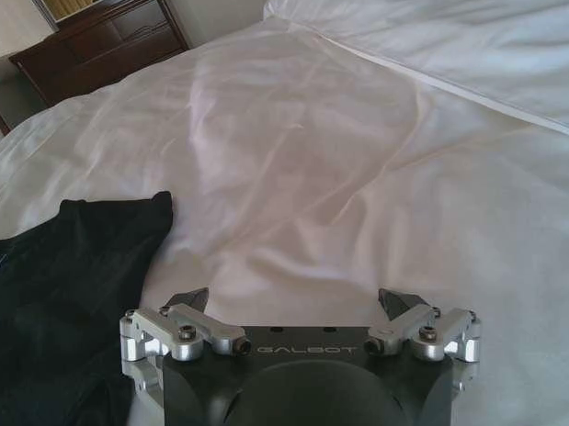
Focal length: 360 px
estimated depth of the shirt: 37.8 centimetres.
